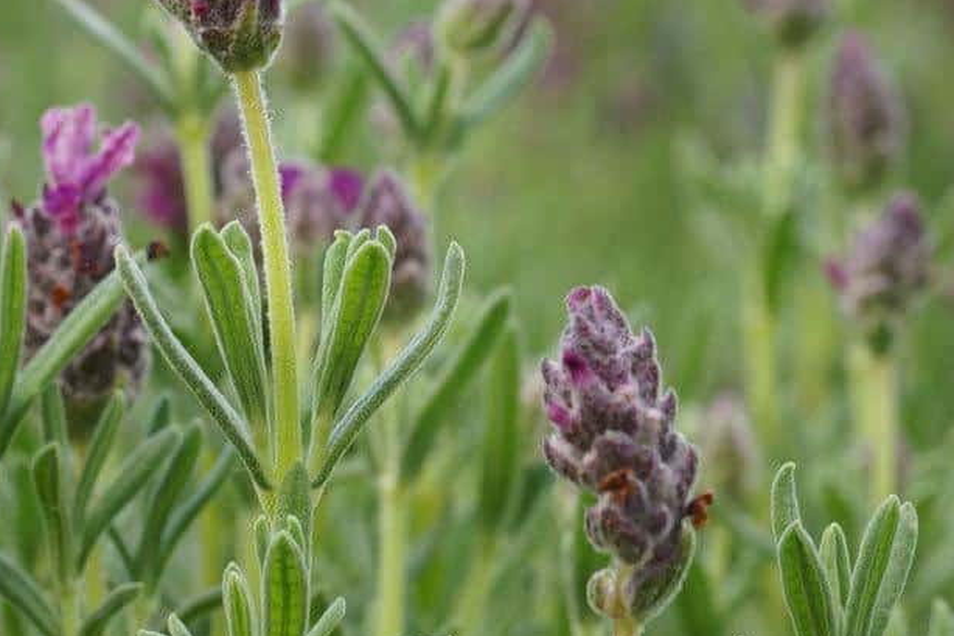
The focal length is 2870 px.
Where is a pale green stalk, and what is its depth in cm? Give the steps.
Pixel: (272, 269)
Edge pixels: (250, 70), (282, 478)
Apparent size = √((282 - 250)² + (478 - 70)²) = 409 px
True size ≈ 3.3 cm
Distance from the camera = focal length · true size / apparent size = 2870 · 3.3 / 409 = 23.2 cm
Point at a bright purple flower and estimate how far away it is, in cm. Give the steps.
Pixel: (81, 159)
Edge pixels: (58, 221), (94, 106)
Apparent size = √((94 - 58)² + (221 - 106)²) = 121 px
True size ≈ 1.1 cm
Distance from the camera = focal length · true size / apparent size = 2870 · 1.1 / 121 = 26.1 cm
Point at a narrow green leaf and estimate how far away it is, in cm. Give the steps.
Pixel: (395, 367)
Edge pixels: (314, 485), (463, 258)
Apparent size = √((463 - 314)² + (485 - 258)²) = 272 px
True size ≈ 2.3 cm
Distance from the camera = focal length · true size / apparent size = 2870 · 2.3 / 272 = 24.3 cm
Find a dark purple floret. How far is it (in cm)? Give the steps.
Pixel: (623, 450)
Edge pixels: (583, 288), (658, 608)
Apparent size = √((658 - 583)² + (608 - 288)²) = 329 px
True size ≈ 2.8 cm
Distance from the camera = focal length · true size / apparent size = 2870 · 2.8 / 329 = 24.4 cm
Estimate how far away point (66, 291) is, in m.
0.266
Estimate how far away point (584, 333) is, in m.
0.242
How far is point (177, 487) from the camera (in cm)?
28.1
